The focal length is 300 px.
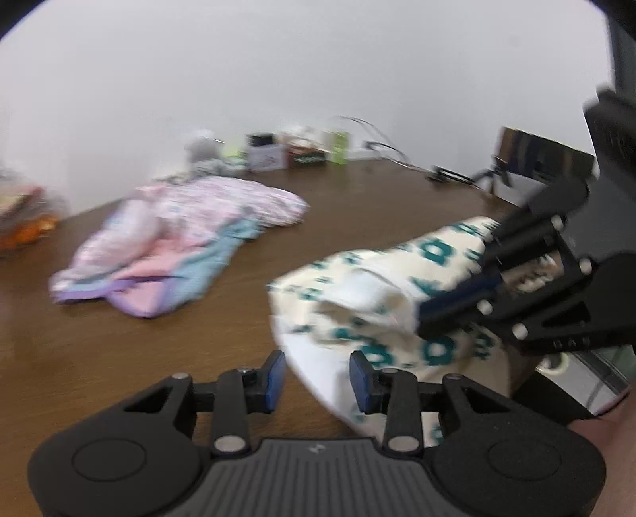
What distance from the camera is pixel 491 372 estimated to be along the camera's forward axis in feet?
0.59

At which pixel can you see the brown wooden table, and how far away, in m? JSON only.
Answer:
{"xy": [247, 318], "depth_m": 0.254}

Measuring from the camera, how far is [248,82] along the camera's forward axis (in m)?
0.64

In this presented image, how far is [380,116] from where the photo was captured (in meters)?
0.85

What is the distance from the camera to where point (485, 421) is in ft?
0.20

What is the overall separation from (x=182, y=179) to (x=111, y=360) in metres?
0.60

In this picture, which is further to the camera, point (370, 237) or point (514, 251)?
point (370, 237)

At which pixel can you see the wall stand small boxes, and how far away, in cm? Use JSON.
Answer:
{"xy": [266, 157], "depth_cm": 72.2}

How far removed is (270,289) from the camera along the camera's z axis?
28.9 cm

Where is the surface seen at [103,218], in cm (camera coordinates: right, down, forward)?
(-47.2, -13.9, 51.6)

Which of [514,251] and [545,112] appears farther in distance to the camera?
[545,112]

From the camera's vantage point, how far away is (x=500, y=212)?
49.4cm

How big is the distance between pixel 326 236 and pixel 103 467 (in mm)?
364

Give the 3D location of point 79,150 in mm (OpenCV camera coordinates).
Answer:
(-618, -339, 521)

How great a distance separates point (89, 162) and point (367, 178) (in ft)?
2.35

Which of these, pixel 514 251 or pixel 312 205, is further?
pixel 312 205

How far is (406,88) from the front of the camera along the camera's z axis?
824 millimetres

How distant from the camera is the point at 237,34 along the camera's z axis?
0.55 m

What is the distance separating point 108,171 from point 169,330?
64.3 centimetres
